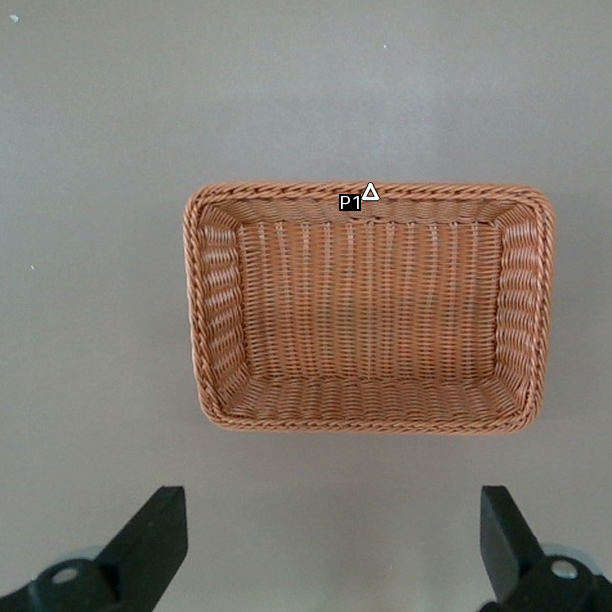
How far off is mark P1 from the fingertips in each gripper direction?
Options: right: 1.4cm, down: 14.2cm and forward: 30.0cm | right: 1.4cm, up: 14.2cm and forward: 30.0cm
right: 1.4cm, up: 14.2cm and forward: 30.0cm
